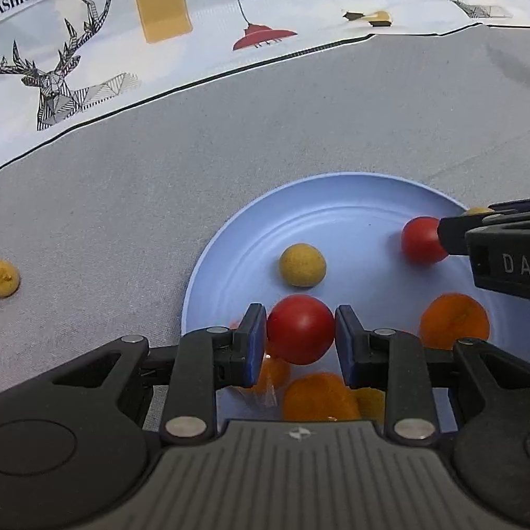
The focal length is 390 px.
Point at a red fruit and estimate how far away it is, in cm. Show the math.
Location: (300, 324)
Endpoints: (301, 294), (301, 365)
Apparent span = 365 − 294 = 71 px
Physical span ≈ 2.9 cm
Distance from the camera = focal length × physical span / apparent span = 390 × 2.9 / 71 = 15.9 cm
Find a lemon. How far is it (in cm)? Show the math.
Location: (302, 267)
Endpoints: (279, 265), (325, 265)
Apparent span = 325 − 279 = 46 px
Physical span ≈ 2.7 cm
Distance from the camera = focal length × physical span / apparent span = 390 × 2.7 / 46 = 22.9 cm
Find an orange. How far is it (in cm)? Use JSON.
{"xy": [453, 317], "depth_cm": 19.1}
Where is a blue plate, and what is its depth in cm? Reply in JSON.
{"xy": [352, 216], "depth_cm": 26.1}
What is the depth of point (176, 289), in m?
0.23
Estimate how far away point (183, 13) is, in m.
0.42
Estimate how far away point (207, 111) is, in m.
0.34
